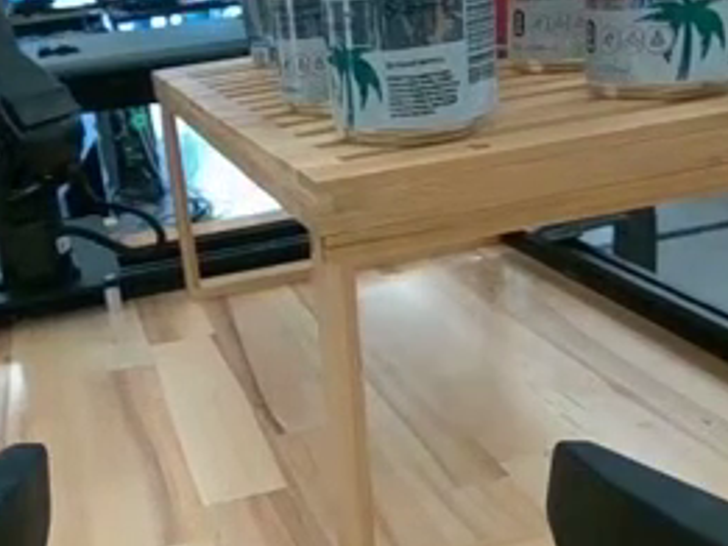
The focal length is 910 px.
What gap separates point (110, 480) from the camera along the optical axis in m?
0.43

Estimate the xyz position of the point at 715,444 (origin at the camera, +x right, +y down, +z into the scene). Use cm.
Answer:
(15.7, 7.9, 43.7)

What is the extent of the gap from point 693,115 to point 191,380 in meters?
0.33

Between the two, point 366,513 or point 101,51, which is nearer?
point 366,513

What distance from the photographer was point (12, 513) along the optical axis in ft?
0.28

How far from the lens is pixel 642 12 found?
329 mm

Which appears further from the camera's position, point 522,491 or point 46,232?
point 46,232

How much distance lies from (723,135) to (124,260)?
1.625 ft

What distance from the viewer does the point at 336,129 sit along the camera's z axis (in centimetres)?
34.4

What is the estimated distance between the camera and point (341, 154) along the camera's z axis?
303 millimetres

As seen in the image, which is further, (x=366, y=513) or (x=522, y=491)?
(x=522, y=491)

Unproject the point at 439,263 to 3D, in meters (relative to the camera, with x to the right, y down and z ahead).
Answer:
(0.053, -0.007, 0.705)

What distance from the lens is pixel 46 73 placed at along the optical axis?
629mm

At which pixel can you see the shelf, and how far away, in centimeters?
[598,121], 31.8 centimeters

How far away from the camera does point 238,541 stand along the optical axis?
383mm

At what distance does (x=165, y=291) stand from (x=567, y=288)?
293 mm

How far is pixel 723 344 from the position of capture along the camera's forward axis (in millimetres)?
520

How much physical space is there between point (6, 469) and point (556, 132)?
0.810 ft
